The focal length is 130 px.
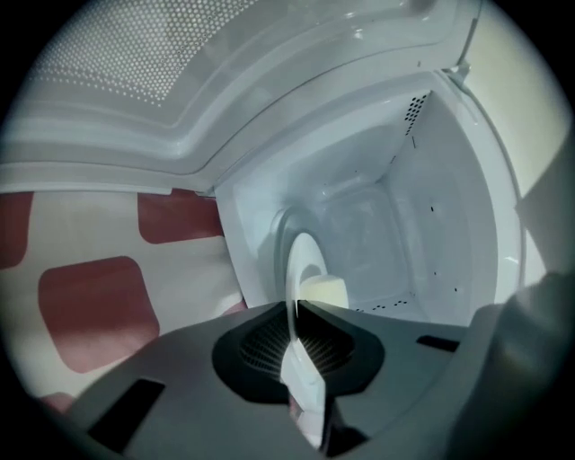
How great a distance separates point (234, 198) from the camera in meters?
0.116

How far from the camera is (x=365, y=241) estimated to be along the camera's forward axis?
294mm

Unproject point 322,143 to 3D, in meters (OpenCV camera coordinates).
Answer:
(0.026, -0.070, 0.093)

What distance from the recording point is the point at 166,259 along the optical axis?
9.0cm

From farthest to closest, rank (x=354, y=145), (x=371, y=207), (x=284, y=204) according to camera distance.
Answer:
1. (x=371, y=207)
2. (x=284, y=204)
3. (x=354, y=145)

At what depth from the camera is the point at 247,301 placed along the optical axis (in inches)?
4.67

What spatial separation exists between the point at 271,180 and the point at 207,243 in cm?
9.4

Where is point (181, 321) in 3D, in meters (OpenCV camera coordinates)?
(-0.088, 0.072, 0.081)

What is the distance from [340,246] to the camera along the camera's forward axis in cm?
31.9

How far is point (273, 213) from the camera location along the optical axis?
0.154 m

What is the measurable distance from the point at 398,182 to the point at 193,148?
284 millimetres

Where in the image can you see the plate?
(302, 269)

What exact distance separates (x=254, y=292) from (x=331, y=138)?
145mm

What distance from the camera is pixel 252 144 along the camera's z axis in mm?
83

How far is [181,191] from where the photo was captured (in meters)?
0.107

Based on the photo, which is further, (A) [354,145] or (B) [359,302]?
(B) [359,302]

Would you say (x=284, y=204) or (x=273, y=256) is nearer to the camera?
(x=273, y=256)

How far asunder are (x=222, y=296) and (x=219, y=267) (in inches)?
1.17
